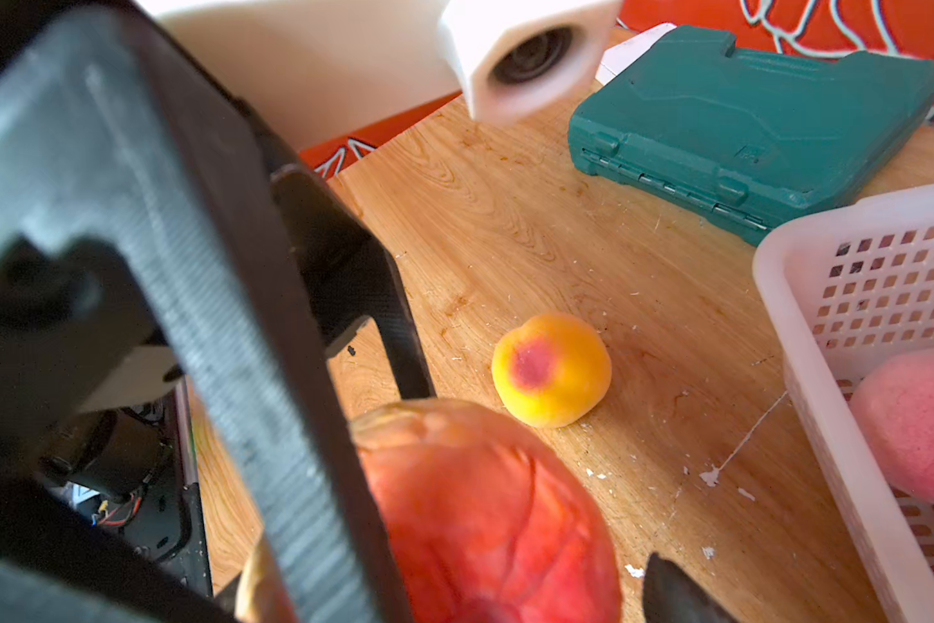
Suppose you stand behind the camera facing the same way. Which shoulder, right or left, is the pale pink basket at 880,277 farther from?
Answer:
Left
If a crop mistakenly cut the part of the pale pink basket at 880,277 out of the photo, which half was kept, right or left?
Answer:
Left
Hit the dark green case at 756,137 from its right side, as seen in the image: would it move toward the picture's middle?
Answer:
Yes
